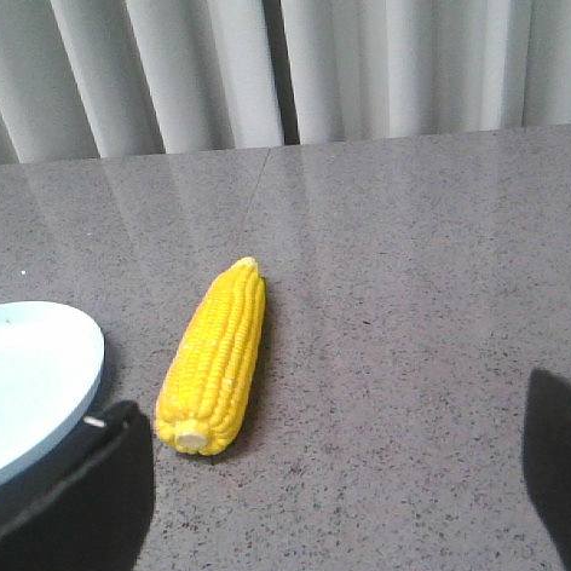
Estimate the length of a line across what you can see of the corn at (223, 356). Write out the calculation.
Physical size ≈ 4.9 cm
Edges: (180, 342), (254, 367)
Apparent size = √((254 − 180)² + (367 − 342)²) = 78 px
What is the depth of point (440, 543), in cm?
29.3
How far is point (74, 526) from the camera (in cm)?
8.5
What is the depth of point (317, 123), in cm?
75.1
